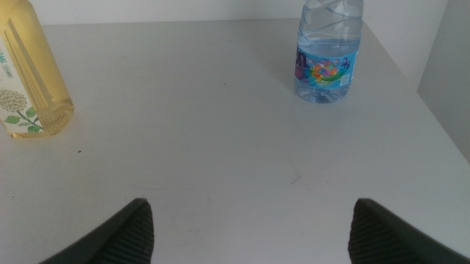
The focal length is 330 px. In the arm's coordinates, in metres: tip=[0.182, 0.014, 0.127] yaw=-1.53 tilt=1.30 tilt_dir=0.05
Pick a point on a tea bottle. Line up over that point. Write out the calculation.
Tea bottle: at (26, 81)
Spot straight below the gripper: below the picture
Gap right in the picture: about -0.206 m
Gap up in the picture: about 0.206 m
Picture right, in the arm's axes = (cos(yaw), sin(yaw)) = (cos(-1.53), sin(-1.53)) = (0.041, -0.999)
Picture up, in the arm's axes = (-sin(yaw), cos(yaw)) = (0.999, 0.041)
Move = gap right * picture right + gap up * picture up = -0.206 * (0.041, -0.999) + 0.206 * (0.999, 0.041) = (0.197, 0.214) m
Goal = tip + move = (0.182, 0.014) + (0.197, 0.214) = (0.379, 0.228) m
Distance to move = sqrt(0.197^2 + 0.214^2) = 0.291 m
Lined up before moving (within 0.02 m)? 0.291 >= 0.02, so no
